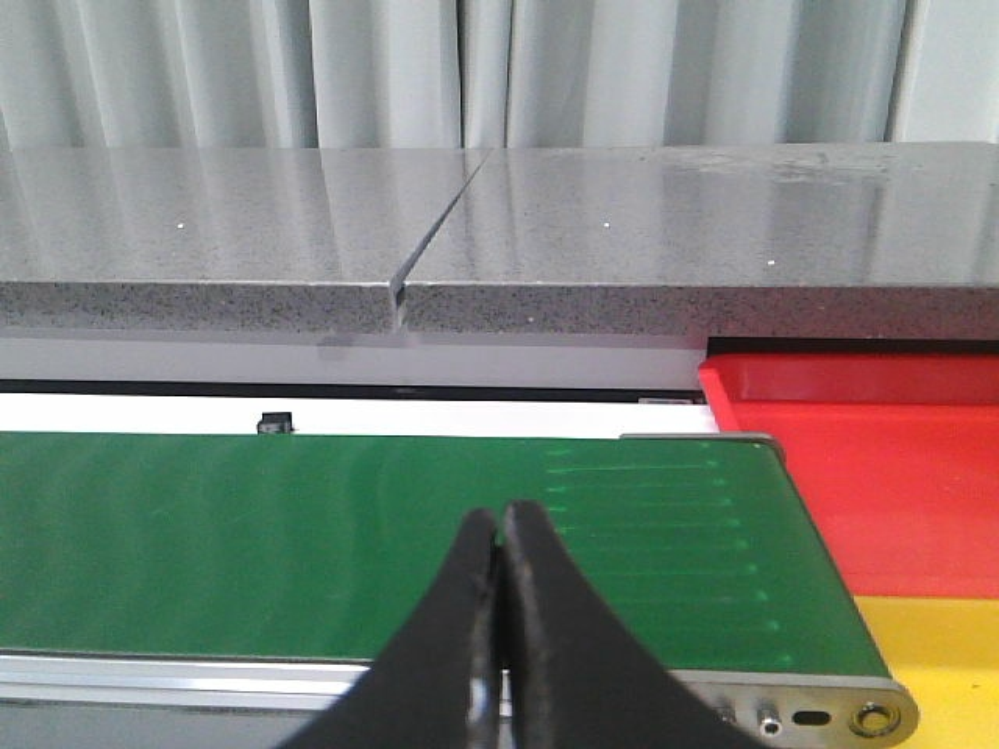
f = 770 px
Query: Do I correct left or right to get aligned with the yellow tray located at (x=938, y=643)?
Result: Right
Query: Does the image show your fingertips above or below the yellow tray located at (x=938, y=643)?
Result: Above
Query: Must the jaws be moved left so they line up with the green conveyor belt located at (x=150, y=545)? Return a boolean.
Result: True
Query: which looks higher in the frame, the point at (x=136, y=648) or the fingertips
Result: The fingertips
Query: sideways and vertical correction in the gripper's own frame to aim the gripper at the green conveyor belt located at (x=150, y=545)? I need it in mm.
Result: Left: 145 mm; down: 112 mm
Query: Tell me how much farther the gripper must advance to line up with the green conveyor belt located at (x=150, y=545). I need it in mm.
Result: 170 mm
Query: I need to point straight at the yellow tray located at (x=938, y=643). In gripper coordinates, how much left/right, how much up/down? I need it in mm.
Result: Right: 185 mm; down: 160 mm
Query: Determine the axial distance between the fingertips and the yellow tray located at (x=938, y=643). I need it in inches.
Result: 6.7 in
